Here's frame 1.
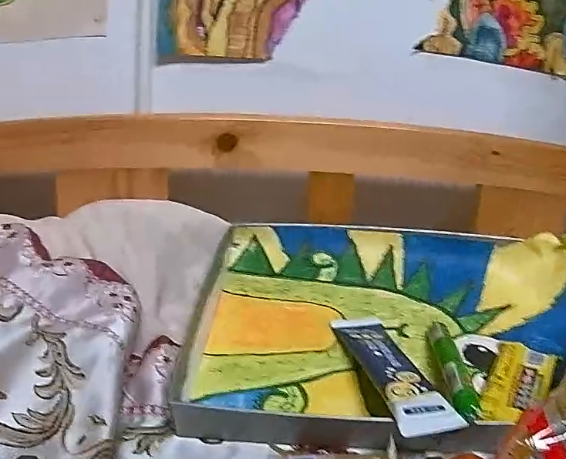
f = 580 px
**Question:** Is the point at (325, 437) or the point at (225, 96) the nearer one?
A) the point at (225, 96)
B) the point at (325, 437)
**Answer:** B)

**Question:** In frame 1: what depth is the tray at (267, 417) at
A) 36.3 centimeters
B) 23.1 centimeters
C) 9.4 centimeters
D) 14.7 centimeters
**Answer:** A)

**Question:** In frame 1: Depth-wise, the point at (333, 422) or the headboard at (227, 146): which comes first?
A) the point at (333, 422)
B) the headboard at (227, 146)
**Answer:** A)

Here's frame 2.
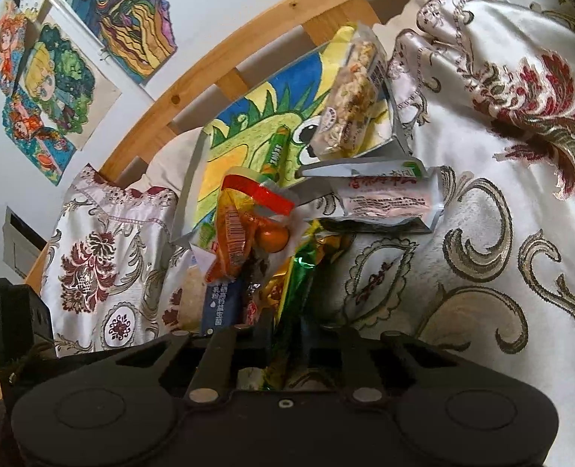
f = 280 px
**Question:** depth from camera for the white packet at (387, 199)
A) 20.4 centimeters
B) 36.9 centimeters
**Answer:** A)

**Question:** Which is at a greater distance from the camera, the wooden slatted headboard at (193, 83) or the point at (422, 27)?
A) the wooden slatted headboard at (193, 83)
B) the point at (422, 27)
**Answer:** A)

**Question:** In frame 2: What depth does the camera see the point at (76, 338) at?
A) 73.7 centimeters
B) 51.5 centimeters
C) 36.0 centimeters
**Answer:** C)

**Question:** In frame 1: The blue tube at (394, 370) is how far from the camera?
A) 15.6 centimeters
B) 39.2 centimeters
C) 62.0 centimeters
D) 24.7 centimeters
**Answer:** B)

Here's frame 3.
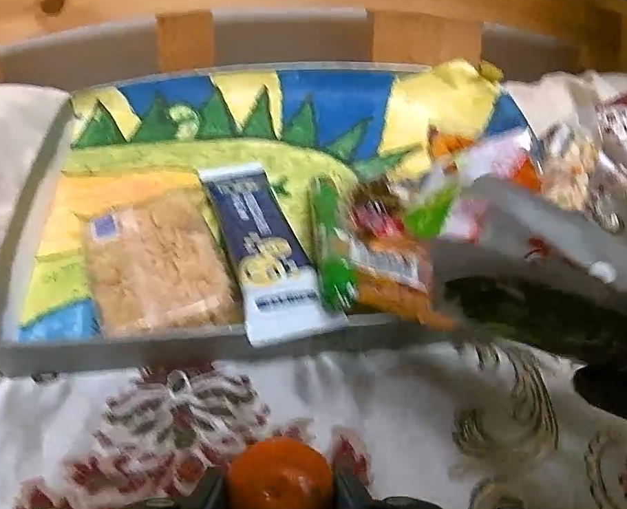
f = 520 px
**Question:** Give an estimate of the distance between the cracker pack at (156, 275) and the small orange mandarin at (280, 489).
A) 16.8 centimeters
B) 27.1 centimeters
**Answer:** A)

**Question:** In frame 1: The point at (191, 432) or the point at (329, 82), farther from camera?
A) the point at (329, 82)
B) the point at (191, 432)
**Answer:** A)

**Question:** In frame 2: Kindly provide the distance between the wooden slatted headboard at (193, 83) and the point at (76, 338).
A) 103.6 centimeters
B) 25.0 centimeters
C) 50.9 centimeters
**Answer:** C)

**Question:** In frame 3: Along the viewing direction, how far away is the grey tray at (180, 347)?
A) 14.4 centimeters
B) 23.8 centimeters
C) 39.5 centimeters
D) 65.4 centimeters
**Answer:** B)

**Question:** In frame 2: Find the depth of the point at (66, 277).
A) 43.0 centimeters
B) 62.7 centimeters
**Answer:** A)

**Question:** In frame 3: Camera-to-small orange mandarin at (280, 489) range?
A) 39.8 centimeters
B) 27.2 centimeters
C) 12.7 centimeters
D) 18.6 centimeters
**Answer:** C)

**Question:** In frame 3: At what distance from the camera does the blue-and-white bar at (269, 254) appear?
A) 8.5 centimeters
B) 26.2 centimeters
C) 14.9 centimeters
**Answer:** B)

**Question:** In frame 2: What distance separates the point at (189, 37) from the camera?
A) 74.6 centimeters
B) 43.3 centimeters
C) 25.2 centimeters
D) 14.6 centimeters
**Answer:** B)

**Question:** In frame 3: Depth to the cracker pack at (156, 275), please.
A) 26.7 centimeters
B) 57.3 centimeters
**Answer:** A)

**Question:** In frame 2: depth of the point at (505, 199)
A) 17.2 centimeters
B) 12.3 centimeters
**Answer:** B)

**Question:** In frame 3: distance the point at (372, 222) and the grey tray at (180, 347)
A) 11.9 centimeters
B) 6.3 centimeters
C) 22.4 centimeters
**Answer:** A)

